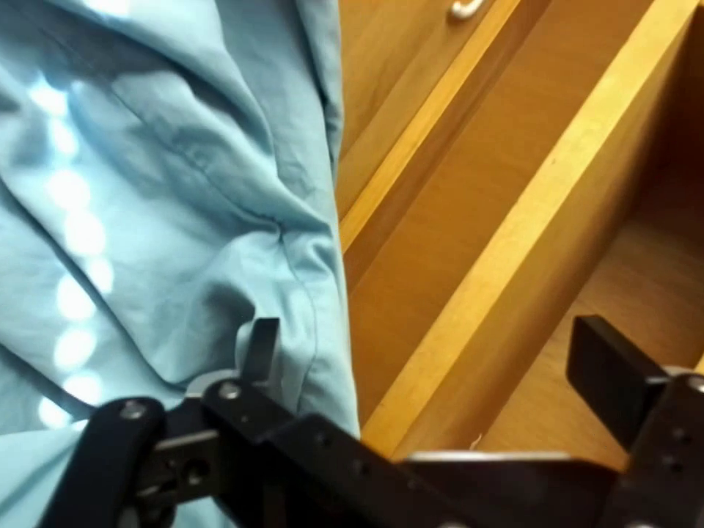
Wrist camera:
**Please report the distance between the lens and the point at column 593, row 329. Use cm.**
Around 14.9 cm.

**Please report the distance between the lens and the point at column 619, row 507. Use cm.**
Around 7.5 cm.

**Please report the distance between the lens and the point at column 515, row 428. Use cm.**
Around 33.6 cm.

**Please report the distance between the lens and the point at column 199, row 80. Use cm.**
Around 17.9 cm.

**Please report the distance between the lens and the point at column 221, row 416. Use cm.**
Around 10.6 cm.

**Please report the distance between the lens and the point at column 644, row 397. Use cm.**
Around 12.6 cm.

